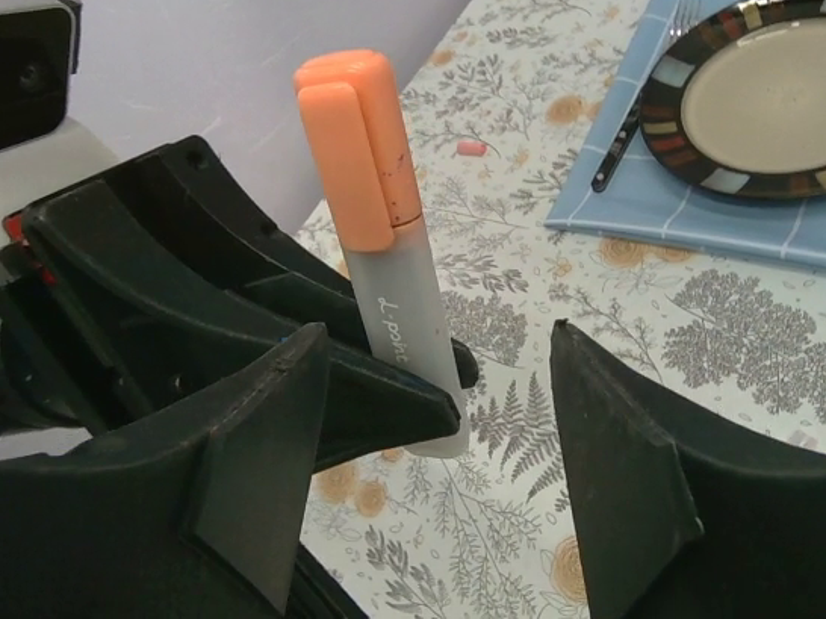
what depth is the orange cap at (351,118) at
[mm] Close to 128 mm.
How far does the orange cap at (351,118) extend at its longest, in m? I'd guess 0.045 m.
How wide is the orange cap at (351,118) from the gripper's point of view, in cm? About 2.1 cm across.
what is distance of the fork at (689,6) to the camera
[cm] That's 56.9 cm.
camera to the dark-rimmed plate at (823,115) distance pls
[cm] The camera is 43.8 cm from the dark-rimmed plate at (823,115).
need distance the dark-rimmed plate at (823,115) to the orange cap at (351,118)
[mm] Roughly 439 mm.
